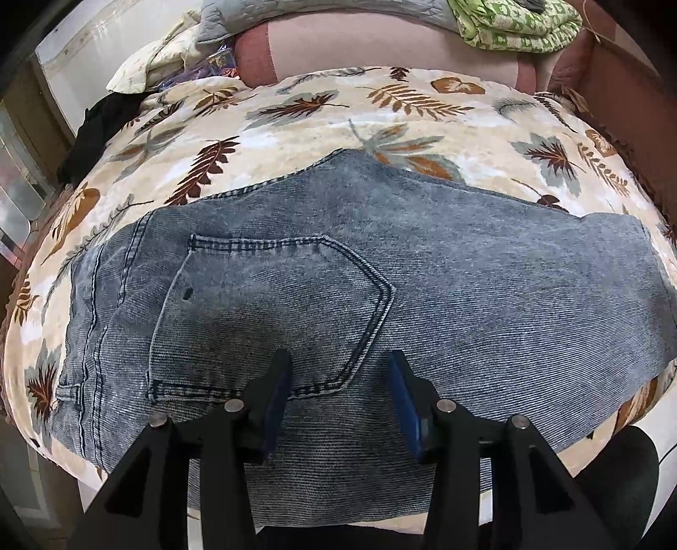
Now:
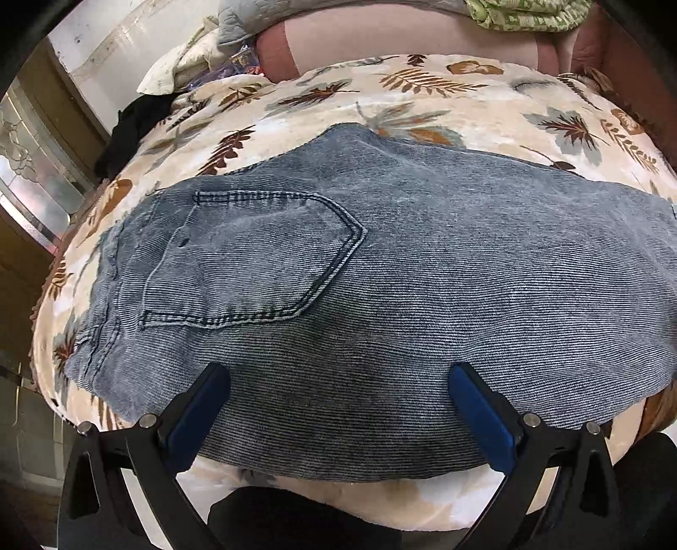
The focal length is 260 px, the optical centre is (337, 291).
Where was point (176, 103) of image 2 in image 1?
[145, 103]
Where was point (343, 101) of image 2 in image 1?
[334, 117]
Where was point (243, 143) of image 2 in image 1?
[228, 156]
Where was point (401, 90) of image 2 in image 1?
[391, 108]
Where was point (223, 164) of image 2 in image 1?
[207, 180]
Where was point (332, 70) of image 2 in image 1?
[314, 79]
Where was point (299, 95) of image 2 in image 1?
[283, 105]
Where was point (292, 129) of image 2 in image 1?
[283, 145]
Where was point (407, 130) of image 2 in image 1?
[405, 157]
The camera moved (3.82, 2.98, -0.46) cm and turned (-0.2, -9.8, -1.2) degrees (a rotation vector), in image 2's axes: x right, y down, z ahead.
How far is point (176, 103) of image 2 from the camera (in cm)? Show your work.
In image 1: (145, 103)
Lens distortion: too large to triangulate
Depth by eye ≈ 47.5 cm
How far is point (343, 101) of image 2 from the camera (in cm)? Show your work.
In image 1: (334, 117)
Lens distortion: too large to triangulate
Depth by eye ≈ 27.7 cm
